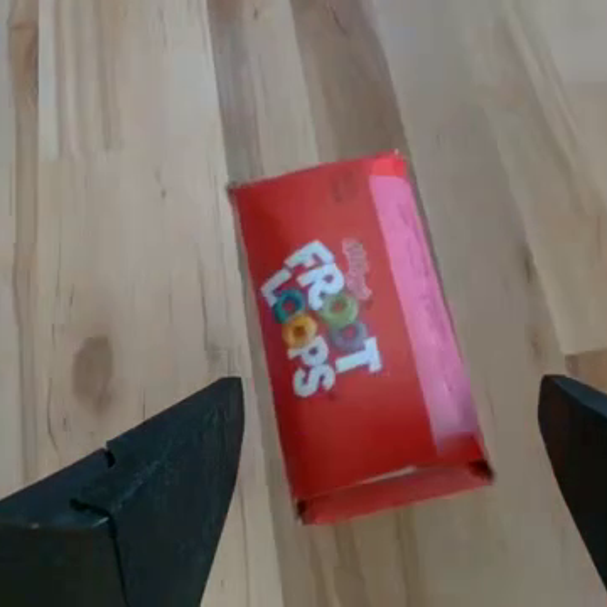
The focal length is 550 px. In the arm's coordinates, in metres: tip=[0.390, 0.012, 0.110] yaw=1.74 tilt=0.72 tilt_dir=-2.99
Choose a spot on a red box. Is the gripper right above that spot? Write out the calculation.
Red box: pixel (361, 334)
Where the gripper would land: (399, 397)
Gap right in the picture ≈ -0.009 m
Gap up in the picture ≈ 0.010 m
Picture right, in the arm's axes = (cos(yaw), sin(yaw)) = (cos(1.74), sin(1.74)) = (-0.168, 0.986)
Picture up, in the arm's axes = (-sin(yaw), cos(yaw)) = (-0.986, -0.168)
Move = gap right * picture right + gap up * picture up = -0.009 * (-0.168, 0.986) + 0.010 * (-0.986, -0.168) = (-0.008, -0.011) m
New position = tip + move = (0.390, 0.012) + (-0.008, -0.011) = (0.382, 0.001) m
Distance to move = sqrt((-0.008)^2 + (-0.011)^2) = 0.014 m
Lined up (within 0.02 m)? 0.014 < 0.02, so yes
